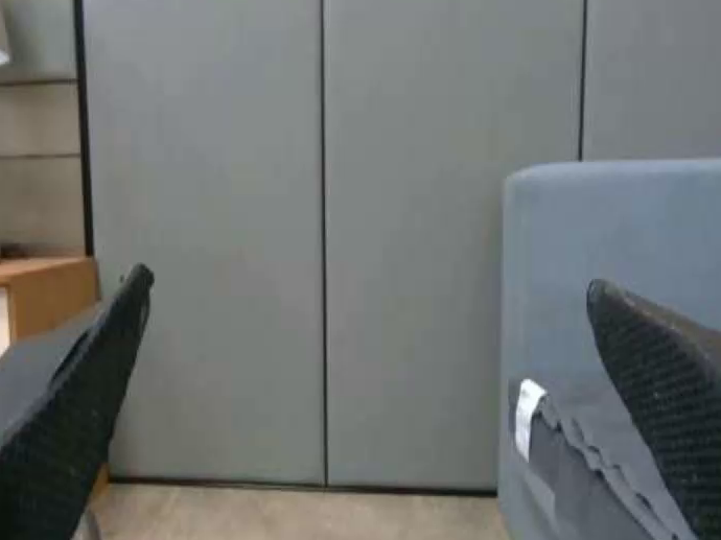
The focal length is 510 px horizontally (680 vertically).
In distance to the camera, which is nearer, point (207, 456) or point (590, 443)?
point (590, 443)

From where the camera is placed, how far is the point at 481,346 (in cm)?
117.4

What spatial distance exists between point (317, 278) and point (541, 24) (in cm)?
63.3

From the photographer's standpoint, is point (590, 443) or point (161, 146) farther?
point (161, 146)

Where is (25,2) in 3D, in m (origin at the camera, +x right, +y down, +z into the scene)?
(-0.760, -0.456, 1.131)

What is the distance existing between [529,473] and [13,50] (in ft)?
4.163

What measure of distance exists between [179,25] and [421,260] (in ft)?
2.206

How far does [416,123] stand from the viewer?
45.05 inches

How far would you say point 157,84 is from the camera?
3.778 ft

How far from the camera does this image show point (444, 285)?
116.8 centimetres

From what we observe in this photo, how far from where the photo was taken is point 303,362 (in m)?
1.192

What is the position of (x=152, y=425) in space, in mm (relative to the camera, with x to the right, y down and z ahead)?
(-513, 287, 1213)

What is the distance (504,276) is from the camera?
3.526ft

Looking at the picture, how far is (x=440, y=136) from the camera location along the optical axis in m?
1.145

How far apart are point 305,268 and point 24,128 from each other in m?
0.699

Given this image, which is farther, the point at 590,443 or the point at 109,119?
the point at 109,119

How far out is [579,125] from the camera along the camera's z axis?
113.5cm

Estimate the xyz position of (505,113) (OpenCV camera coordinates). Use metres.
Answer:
(0.311, -0.253, 1.137)

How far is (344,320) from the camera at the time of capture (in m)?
1.182

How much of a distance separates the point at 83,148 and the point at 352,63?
0.638 meters

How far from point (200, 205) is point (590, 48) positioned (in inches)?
35.06
